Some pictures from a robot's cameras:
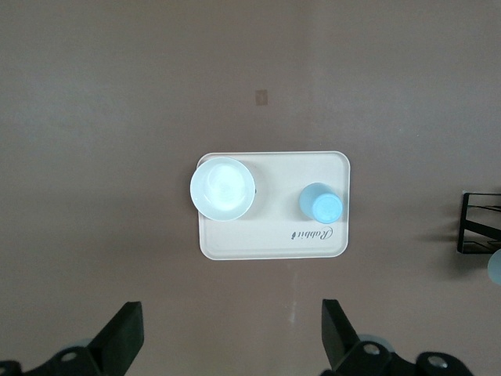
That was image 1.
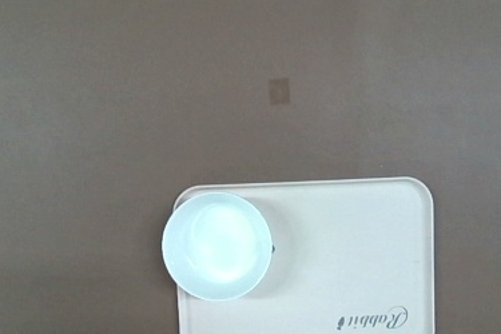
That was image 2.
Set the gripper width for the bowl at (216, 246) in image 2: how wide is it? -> 12.1 cm
